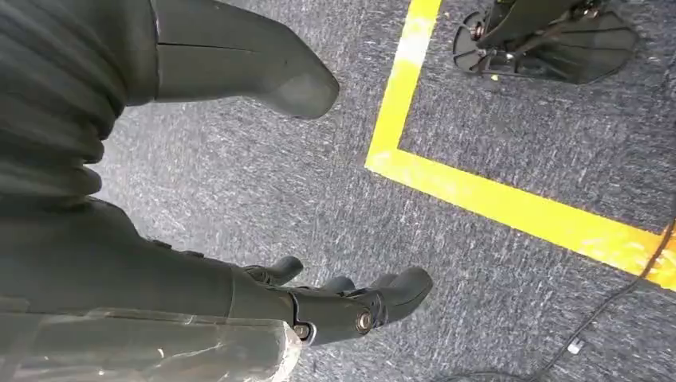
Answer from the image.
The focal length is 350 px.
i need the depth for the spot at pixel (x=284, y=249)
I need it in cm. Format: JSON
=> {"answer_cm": 83.4}
